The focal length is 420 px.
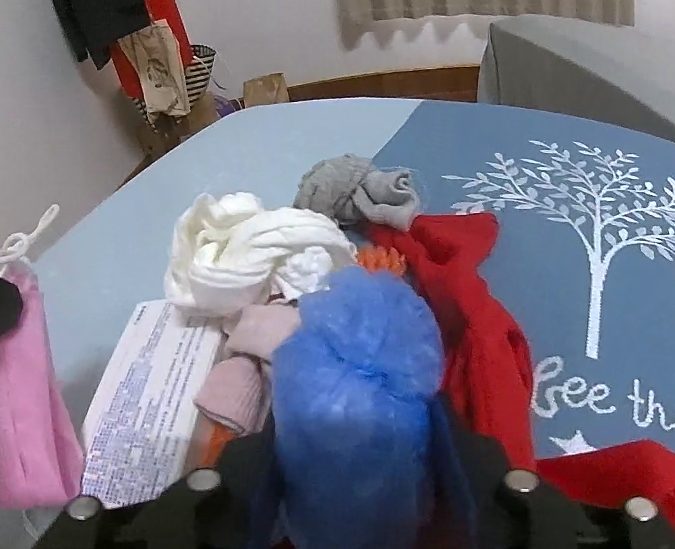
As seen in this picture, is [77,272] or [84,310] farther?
[77,272]

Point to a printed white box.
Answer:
(145, 400)

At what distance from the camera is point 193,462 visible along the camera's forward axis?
0.12m

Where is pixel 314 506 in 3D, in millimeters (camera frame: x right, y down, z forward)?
(-6, 55, 88)

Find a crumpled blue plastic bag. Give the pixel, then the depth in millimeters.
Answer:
(355, 387), 93 millimeters

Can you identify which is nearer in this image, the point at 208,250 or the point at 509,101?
the point at 208,250

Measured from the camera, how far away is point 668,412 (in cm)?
11.7

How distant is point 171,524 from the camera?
60 mm

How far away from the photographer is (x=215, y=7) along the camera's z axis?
65.36 inches

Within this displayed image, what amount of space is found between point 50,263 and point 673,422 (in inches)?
17.64

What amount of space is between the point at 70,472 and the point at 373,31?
6.842ft

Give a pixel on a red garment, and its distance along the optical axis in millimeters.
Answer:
(469, 292), 141 millimeters

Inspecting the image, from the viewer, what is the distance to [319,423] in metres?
0.09

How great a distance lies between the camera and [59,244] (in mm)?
336

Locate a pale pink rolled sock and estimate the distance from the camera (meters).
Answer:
(239,381), 0.121 meters

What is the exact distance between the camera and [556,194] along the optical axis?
0.787ft

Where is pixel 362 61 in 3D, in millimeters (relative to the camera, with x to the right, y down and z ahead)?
(110, -1068, 1875)

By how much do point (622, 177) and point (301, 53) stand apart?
6.410ft

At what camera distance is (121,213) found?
1.137 feet

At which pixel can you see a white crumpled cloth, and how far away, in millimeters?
[239,258], 140 millimeters

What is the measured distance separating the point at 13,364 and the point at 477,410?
17.1cm

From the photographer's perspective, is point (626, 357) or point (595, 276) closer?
point (626, 357)
